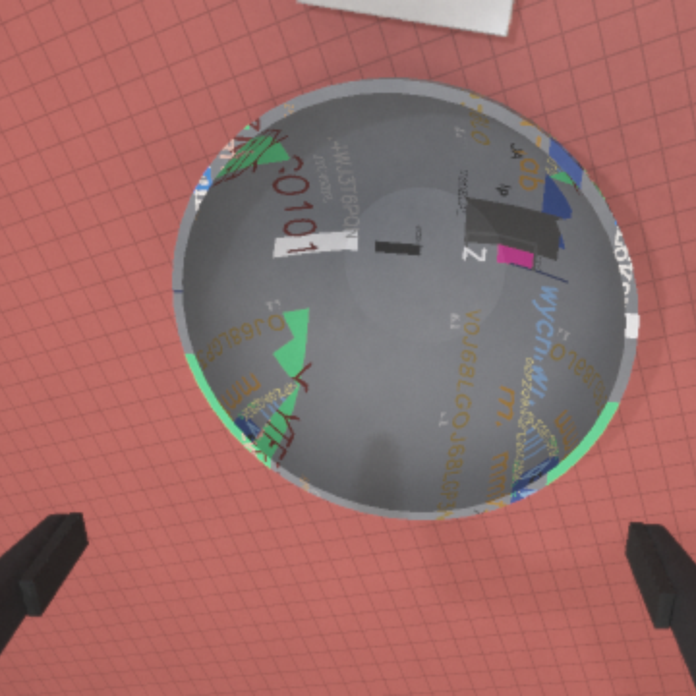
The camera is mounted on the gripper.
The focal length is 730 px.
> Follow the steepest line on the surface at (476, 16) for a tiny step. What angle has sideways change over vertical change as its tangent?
about 90°
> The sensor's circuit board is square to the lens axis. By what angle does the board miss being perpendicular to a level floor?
about 61°
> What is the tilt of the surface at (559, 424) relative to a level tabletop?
about 75°
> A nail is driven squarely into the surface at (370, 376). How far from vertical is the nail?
about 39°
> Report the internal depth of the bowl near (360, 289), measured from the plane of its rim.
about 55 mm
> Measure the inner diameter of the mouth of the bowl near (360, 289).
about 131 mm
